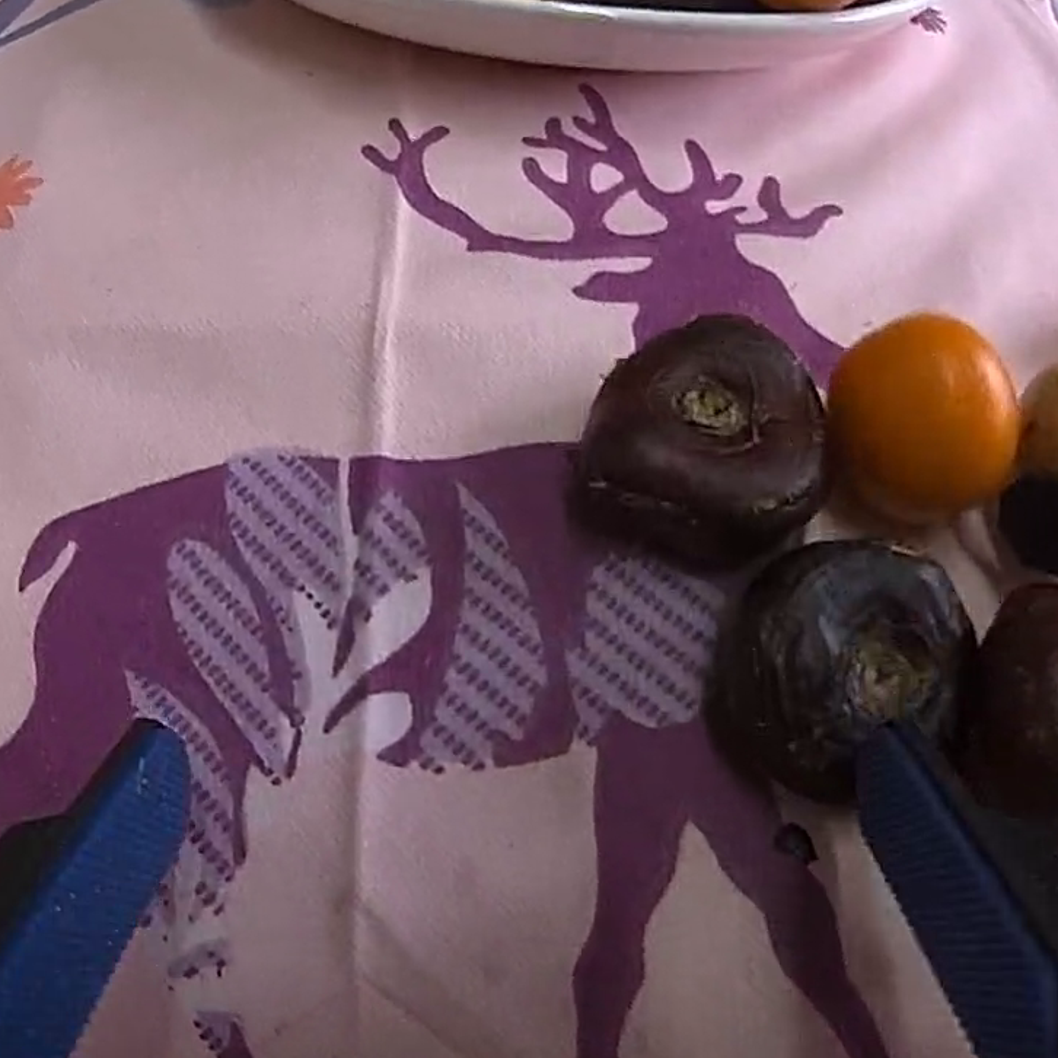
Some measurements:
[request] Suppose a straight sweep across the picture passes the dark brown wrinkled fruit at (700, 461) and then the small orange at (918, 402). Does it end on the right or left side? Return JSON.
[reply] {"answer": "right"}
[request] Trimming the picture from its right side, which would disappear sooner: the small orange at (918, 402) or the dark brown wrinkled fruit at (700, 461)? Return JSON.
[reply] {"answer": "the small orange"}
